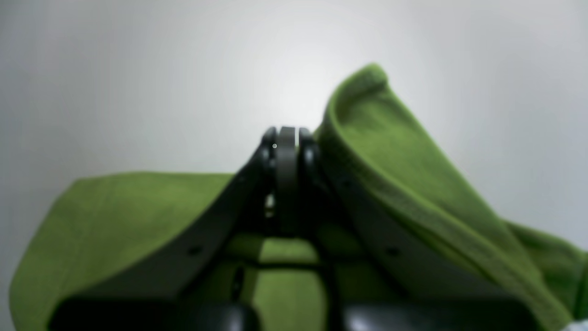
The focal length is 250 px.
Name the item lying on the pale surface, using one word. Fabric
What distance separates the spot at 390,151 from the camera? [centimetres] 13.6
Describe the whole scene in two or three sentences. A piece of green fabric lies crumpled on a plain, pale grey surface, with part of it raised into a fold. A dark gripper reaches in from the bottom of the view, its fingertips together at the cloth. The image is somewhat blurry, and the rest of the surface looks mostly empty.
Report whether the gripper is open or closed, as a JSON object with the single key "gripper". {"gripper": "closed"}
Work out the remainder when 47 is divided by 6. The remainder is 5
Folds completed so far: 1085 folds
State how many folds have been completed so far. 1085 folds
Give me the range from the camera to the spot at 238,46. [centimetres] 16.6
